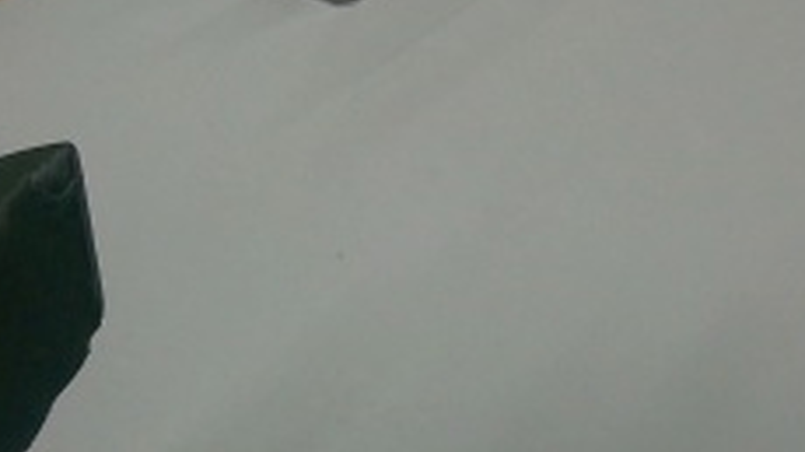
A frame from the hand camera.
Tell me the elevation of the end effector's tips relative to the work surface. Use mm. 75mm
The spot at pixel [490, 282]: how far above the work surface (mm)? 0mm
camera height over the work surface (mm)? 144mm
